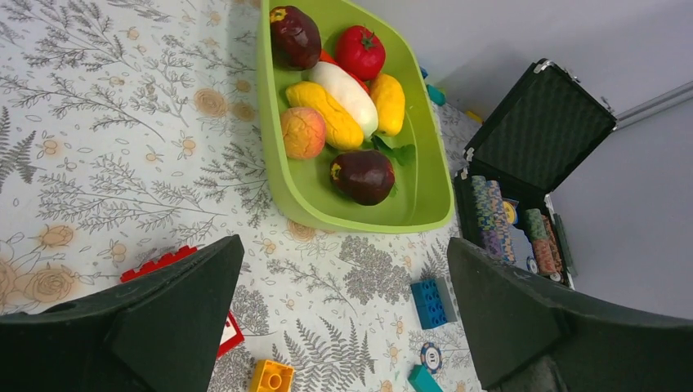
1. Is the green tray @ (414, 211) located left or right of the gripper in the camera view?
right
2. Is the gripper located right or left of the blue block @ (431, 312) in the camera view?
left
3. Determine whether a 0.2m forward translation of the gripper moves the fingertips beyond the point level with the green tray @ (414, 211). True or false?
false
